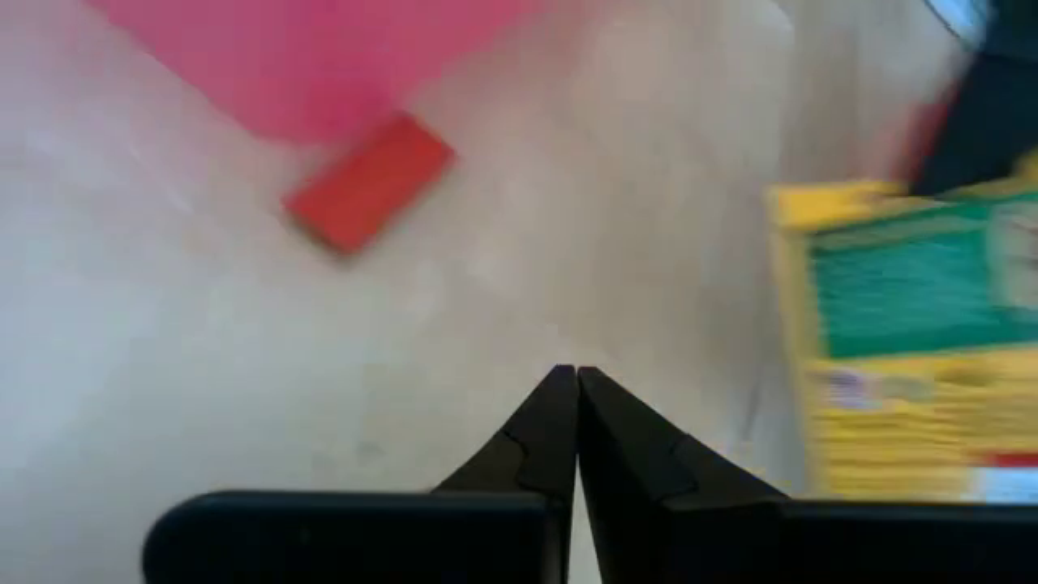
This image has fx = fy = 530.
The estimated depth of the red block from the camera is 14 centimeters.
